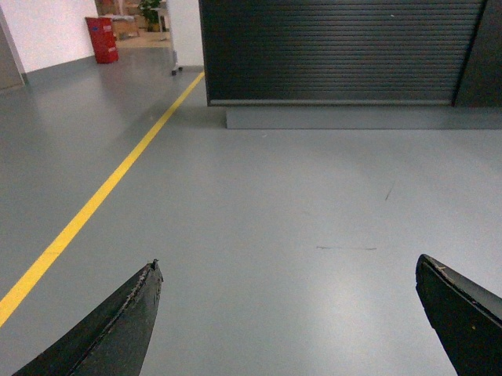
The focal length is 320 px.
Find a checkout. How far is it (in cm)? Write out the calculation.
Location: (338, 52)
Edge pixels: (203, 52), (467, 52)
Apparent size = 467 - 203 = 264 px
Real size: about 132.8 cm
Distance from the camera = focal length * real size / apparent size = 320 * 132.8 / 264 = 161.0 cm
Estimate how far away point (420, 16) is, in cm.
150.0
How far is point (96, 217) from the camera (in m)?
1.090
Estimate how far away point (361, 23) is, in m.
1.516
